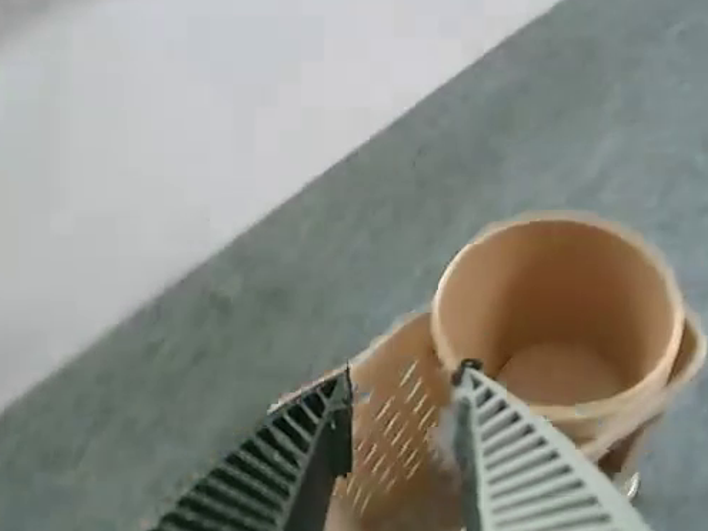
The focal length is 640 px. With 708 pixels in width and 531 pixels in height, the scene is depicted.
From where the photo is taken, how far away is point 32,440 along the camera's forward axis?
0.441 meters

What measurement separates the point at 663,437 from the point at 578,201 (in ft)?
0.565

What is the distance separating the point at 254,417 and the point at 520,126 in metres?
0.295

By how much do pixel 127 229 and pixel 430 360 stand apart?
26.6 cm

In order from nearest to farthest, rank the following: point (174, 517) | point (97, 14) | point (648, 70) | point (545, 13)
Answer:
point (174, 517) < point (97, 14) < point (648, 70) < point (545, 13)

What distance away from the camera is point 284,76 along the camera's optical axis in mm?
449

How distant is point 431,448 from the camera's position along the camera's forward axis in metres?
0.326

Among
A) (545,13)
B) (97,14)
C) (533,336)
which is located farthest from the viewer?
(545,13)

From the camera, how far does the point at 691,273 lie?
39.2 cm

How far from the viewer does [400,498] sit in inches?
13.42

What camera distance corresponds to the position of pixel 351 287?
1.473 feet

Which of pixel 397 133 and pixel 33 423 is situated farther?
pixel 397 133

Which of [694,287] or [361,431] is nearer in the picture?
[361,431]

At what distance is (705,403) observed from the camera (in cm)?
34.4

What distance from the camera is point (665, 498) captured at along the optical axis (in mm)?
322

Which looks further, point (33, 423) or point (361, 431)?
point (33, 423)

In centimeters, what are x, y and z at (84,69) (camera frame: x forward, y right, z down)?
(36.7, -14.9, -10.8)

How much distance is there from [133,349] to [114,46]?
0.681 feet

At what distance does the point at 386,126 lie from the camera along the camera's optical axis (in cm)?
53.6

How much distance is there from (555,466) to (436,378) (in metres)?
0.181

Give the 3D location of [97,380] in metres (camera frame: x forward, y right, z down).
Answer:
(0.456, -0.180, 0.081)

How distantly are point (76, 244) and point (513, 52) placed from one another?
380mm

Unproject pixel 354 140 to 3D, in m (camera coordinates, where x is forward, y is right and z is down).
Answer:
(0.523, 0.001, -0.100)
